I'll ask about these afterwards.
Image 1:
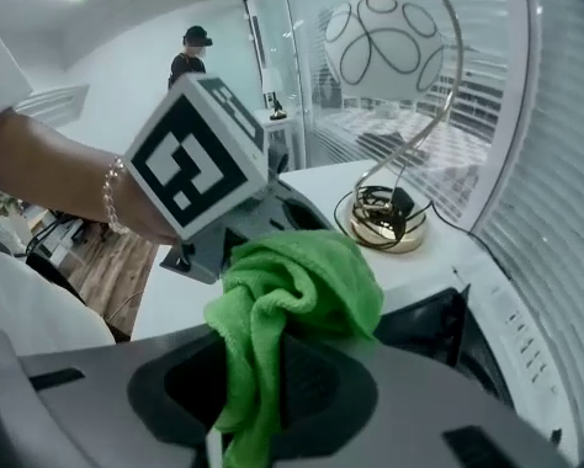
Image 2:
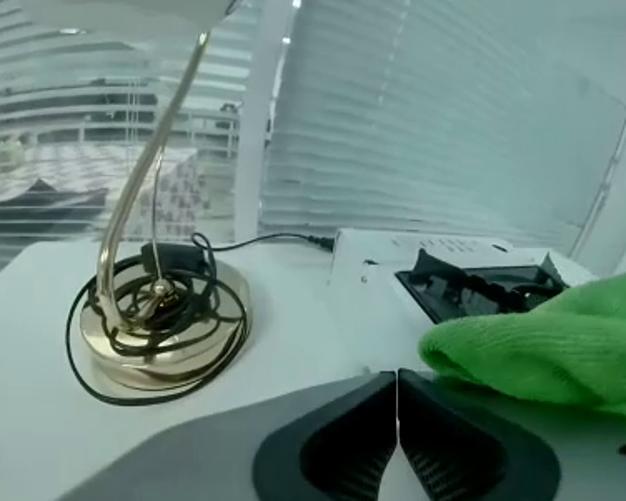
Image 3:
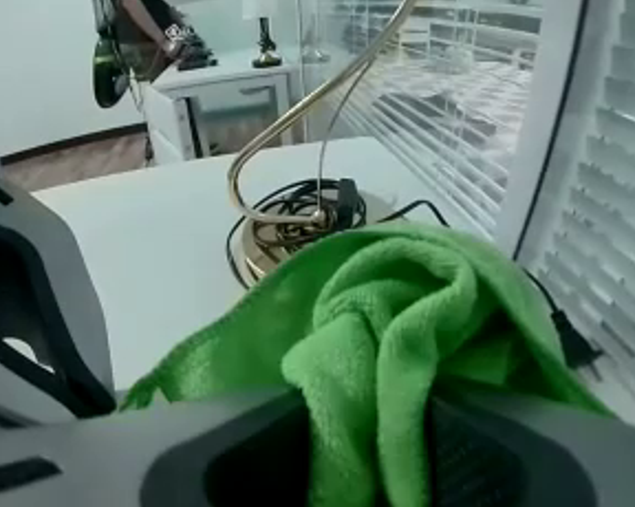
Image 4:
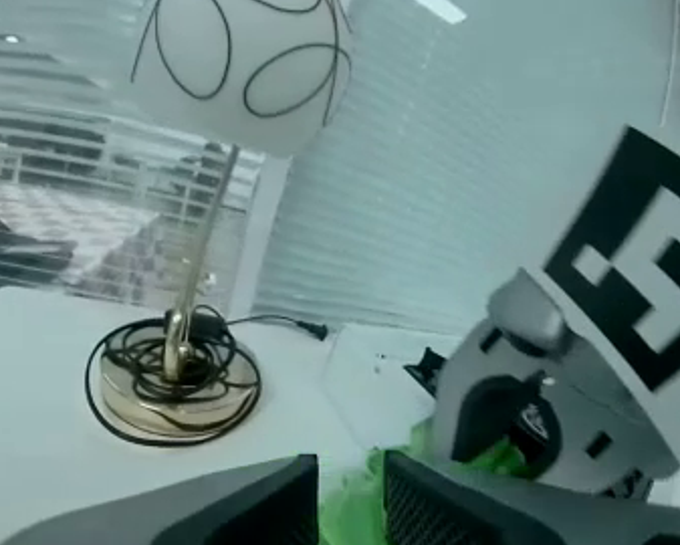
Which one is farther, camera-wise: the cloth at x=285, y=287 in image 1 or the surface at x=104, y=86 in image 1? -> surface at x=104, y=86 in image 1
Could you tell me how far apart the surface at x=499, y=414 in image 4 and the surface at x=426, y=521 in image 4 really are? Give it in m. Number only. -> 0.089
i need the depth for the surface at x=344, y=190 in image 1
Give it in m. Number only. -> 0.432
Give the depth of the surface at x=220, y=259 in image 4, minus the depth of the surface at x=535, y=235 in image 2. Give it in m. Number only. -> -0.142
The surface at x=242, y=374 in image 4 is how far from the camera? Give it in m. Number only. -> 0.300
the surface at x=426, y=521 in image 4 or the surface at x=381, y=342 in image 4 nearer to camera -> surface at x=426, y=521 in image 4
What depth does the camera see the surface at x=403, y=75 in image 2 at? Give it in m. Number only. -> 0.323
